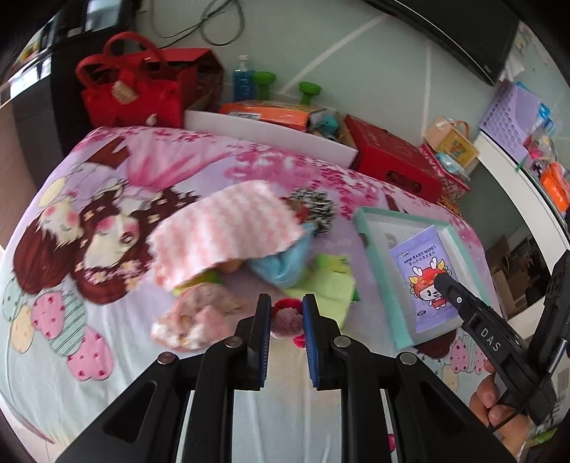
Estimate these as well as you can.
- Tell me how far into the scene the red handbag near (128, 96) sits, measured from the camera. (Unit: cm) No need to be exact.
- 30 cm
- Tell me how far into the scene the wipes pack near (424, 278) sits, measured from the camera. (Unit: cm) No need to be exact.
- 19 cm
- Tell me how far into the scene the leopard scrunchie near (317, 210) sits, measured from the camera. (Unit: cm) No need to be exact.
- 29 cm
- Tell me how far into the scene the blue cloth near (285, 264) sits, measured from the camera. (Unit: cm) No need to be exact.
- 20 cm
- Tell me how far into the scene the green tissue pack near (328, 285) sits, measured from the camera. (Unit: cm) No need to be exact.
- 23 cm
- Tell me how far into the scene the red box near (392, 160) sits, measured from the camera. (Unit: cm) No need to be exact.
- 52 cm
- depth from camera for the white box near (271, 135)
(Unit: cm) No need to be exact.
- 44 cm
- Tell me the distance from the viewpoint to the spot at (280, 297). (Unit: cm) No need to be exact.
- 24 cm
